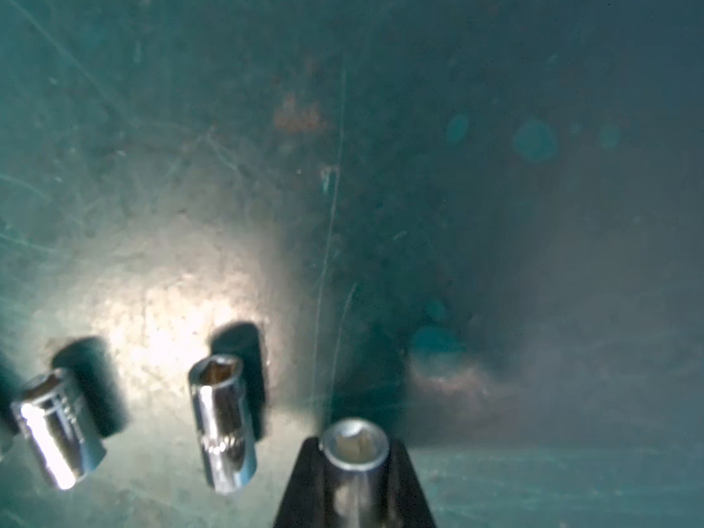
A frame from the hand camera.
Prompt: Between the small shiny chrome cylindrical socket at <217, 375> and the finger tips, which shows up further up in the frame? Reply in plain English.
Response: In the frame, the small shiny chrome cylindrical socket at <217, 375> appears further up.

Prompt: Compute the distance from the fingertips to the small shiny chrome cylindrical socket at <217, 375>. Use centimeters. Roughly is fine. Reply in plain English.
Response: Straight-line range from the fingertips to the small shiny chrome cylindrical socket at <217, 375>: 3 centimetres.

